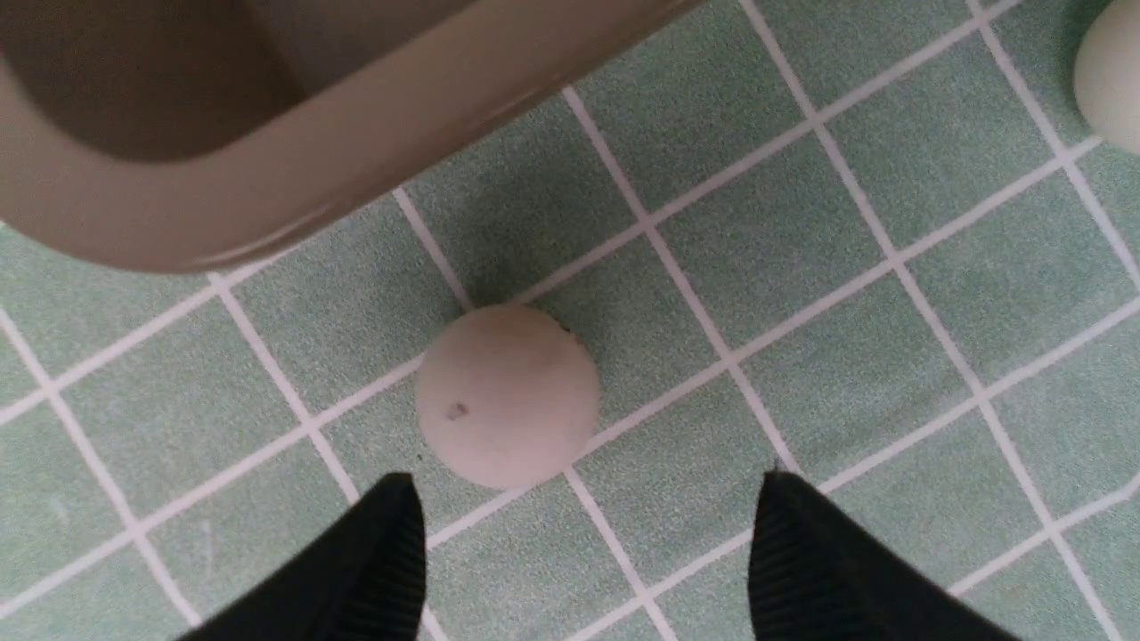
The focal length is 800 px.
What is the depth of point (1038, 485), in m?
0.198
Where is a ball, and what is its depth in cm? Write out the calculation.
Position in the image: (508, 393)
Edge pixels: (438, 338), (575, 457)
Size in the image = sqrt((575 - 438)**2 + (457 - 338)**2) = 181 px
Actual size ~ 3.7 cm
Depth = focal length * actual size / size in the image = 800 * 3.7 / 181 = 16.4 cm
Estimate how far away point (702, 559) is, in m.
0.196
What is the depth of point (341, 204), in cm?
10.2
